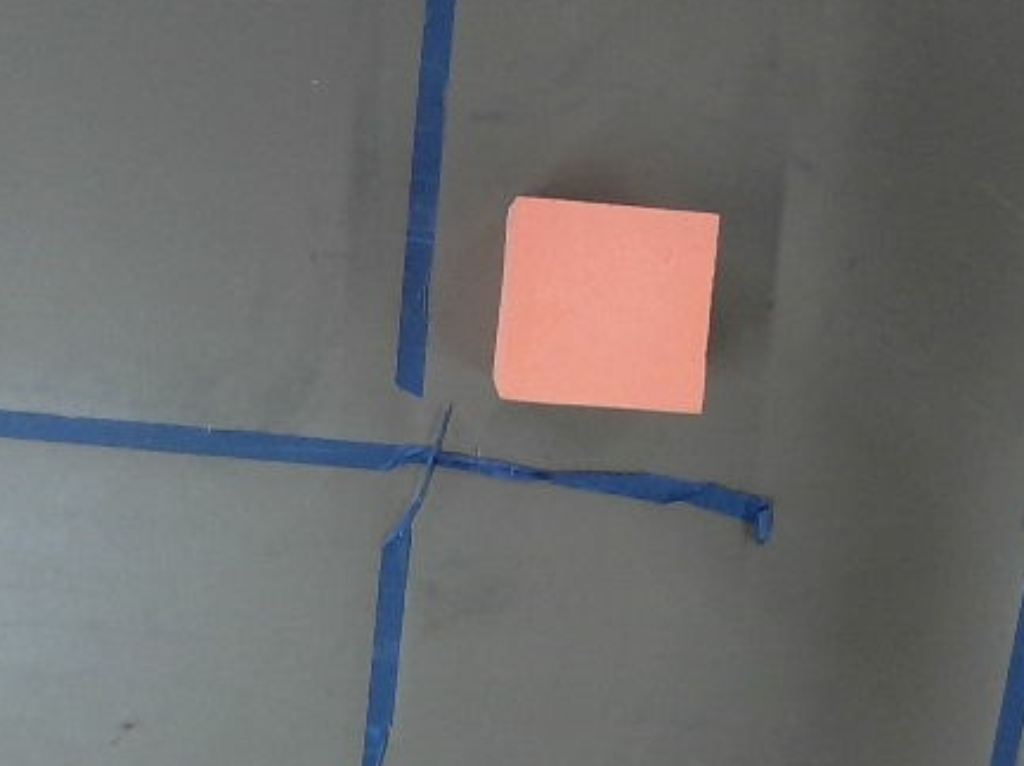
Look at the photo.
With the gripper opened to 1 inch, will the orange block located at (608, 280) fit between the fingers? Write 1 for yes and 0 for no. 0
